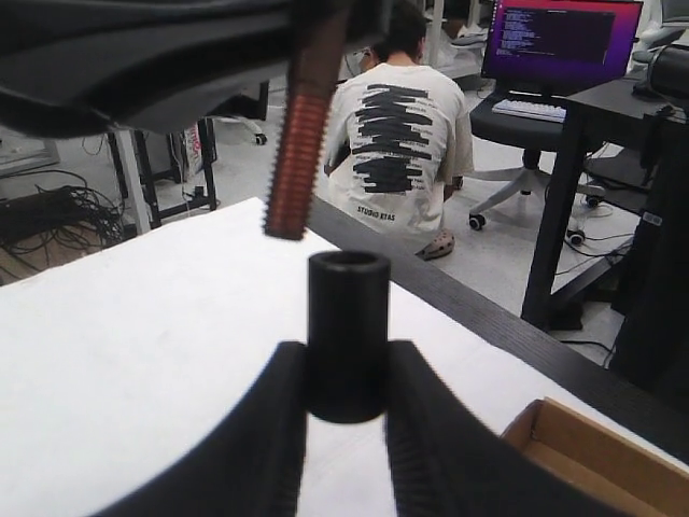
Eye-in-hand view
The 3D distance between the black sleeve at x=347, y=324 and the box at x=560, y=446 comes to 15 inches.
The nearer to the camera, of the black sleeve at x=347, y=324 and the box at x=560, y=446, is the black sleeve.
